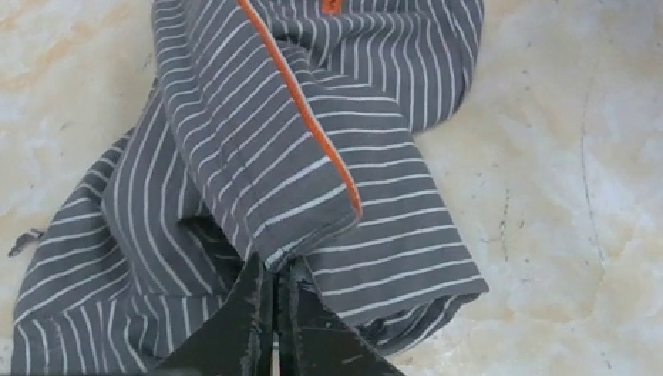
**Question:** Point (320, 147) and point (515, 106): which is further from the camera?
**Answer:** point (515, 106)

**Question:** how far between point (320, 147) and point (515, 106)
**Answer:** 160 millimeters

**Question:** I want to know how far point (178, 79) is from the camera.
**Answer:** 198 millimeters

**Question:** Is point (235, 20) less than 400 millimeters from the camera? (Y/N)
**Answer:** Y

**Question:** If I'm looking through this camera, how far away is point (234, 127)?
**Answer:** 180 millimeters

